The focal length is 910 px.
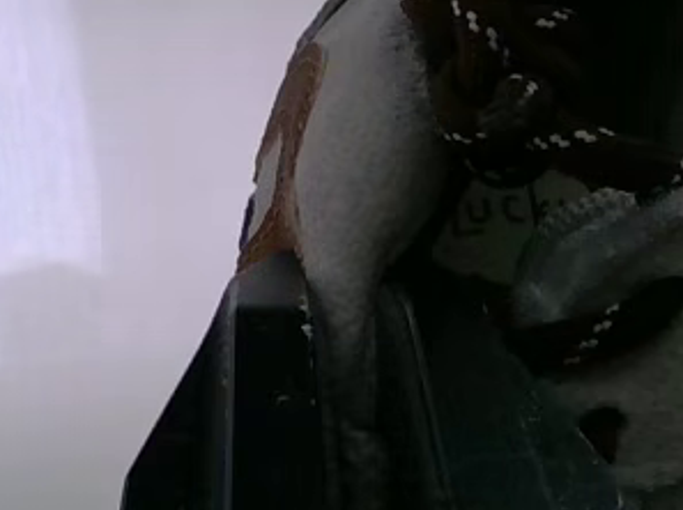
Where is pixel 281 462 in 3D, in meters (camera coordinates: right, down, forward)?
(-0.004, 0.015, 0.067)

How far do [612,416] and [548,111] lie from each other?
2.8 cm

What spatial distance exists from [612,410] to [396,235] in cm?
2.5

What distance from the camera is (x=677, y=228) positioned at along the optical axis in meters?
0.081

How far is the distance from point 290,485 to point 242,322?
17 mm

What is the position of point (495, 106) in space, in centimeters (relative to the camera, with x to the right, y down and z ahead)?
(1.3, -1.2, 7.6)

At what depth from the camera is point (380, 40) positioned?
0.083 m

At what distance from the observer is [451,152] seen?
8.0cm

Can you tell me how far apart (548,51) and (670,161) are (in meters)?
0.014

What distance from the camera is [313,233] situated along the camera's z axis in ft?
0.273

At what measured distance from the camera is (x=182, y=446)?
0.070 meters

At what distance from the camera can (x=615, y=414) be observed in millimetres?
84

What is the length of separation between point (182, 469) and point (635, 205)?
0.144 ft

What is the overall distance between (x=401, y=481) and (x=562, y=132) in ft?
0.103

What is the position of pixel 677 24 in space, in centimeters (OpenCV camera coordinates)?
(3.3, -2.3, 9.1)

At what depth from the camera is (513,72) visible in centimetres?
7.7

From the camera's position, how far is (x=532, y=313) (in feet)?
0.271

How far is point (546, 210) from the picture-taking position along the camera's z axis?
0.084 meters
